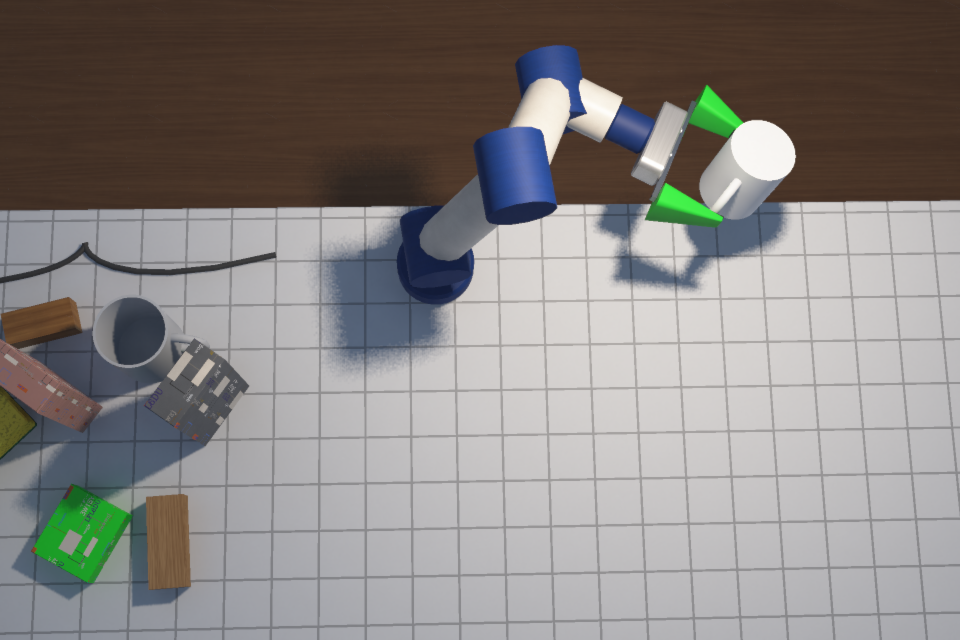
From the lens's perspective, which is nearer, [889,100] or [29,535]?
[29,535]

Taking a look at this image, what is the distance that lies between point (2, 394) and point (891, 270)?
104.9 cm

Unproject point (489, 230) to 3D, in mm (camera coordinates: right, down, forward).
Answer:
(10, -91, 1296)

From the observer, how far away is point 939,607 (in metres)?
1.449

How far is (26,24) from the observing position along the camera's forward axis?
89.81 inches

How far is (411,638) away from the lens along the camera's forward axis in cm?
142.4

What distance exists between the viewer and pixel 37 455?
1453mm

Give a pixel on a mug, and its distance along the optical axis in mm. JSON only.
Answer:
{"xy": [139, 338], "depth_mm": 1481}

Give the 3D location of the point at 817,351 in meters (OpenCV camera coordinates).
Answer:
(0.401, 0.037, 1.507)

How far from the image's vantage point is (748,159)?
1.324 metres

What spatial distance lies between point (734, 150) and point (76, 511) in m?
0.819

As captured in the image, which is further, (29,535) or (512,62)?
(512,62)

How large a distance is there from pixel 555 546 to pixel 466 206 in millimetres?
426

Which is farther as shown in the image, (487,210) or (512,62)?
(512,62)

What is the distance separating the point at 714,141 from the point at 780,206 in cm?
75.6

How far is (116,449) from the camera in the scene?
4.782ft

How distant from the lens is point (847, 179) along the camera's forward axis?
2268 millimetres

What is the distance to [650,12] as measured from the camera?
2324 millimetres
